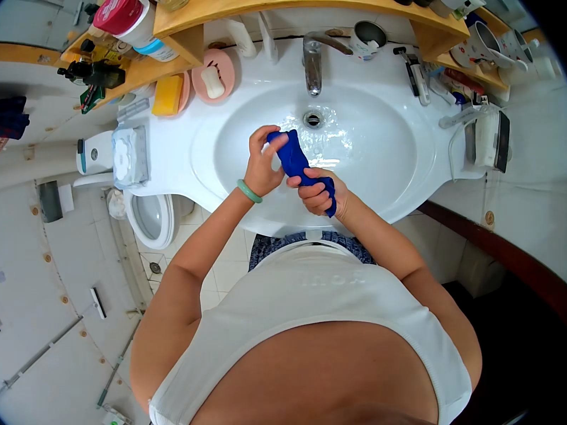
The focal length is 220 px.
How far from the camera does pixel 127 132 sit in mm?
460

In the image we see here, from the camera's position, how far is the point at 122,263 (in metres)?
1.428

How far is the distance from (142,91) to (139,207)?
98.1 cm

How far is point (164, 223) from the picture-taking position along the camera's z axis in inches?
44.01

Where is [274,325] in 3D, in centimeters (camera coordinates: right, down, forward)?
(-0.7, 11.5, 20.0)

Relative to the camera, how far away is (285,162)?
0.379m

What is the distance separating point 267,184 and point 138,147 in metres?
0.391

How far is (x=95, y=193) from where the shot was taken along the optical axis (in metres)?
1.207

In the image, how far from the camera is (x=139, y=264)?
1.636 meters

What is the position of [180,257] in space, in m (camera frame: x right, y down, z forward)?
(-0.190, 0.085, 0.370)

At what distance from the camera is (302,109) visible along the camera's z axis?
0.620m

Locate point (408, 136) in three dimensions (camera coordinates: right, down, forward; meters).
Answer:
(0.360, -0.209, 0.516)

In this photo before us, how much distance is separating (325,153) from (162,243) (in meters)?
1.074

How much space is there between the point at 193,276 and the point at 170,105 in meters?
0.413

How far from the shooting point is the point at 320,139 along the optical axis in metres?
0.636

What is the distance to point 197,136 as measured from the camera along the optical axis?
515 millimetres

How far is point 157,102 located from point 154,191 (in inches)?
10.69

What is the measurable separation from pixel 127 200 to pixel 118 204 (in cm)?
26.3
